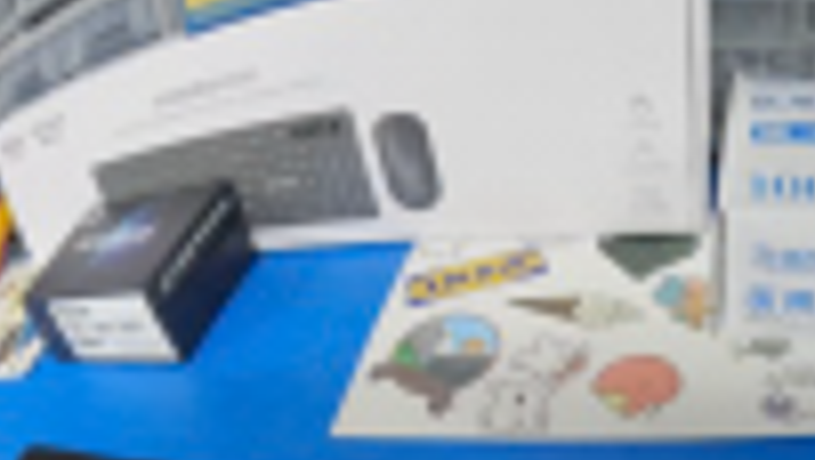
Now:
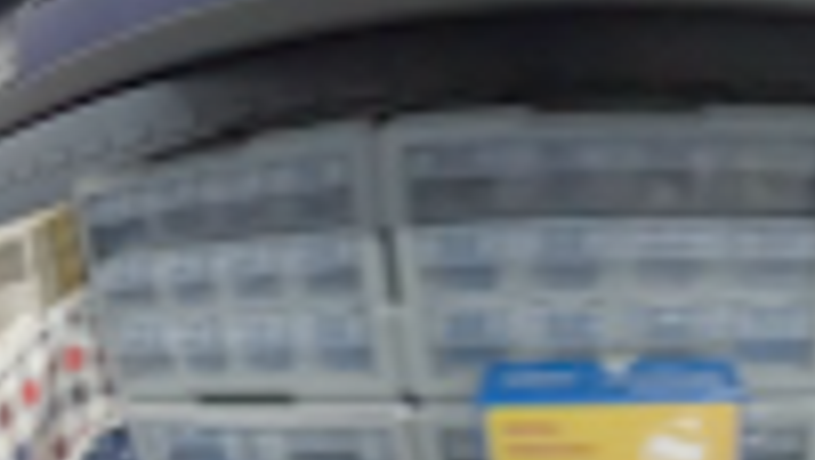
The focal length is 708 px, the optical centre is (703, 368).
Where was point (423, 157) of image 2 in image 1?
out of view
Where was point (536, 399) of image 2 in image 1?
out of view
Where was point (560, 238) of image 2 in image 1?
out of view
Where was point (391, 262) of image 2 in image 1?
out of view
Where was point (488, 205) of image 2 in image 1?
out of view
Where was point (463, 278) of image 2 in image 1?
out of view
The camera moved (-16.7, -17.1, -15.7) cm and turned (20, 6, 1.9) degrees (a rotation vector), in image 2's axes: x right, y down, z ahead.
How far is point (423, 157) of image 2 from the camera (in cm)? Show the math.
Same point in image 1: out of view, so can't triangulate
Estimated depth ≈ 38.6 cm
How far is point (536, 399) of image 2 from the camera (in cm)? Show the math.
Same point in image 1: out of view, so can't triangulate
Estimated depth ≈ 39.6 cm
